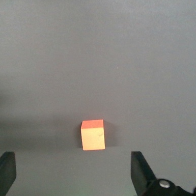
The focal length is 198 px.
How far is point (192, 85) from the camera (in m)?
0.536
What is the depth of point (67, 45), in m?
0.543
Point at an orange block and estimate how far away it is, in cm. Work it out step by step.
Location: (92, 135)
Edges: (91, 120), (93, 150)
Size in the image = sqrt((93 - 91)**2 + (150 - 120)**2) = 30 px
Real size ~ 8.1 cm
Distance = focal length * real size / size in the image = 198 * 8.1 / 30 = 53.5 cm
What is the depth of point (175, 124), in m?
0.561
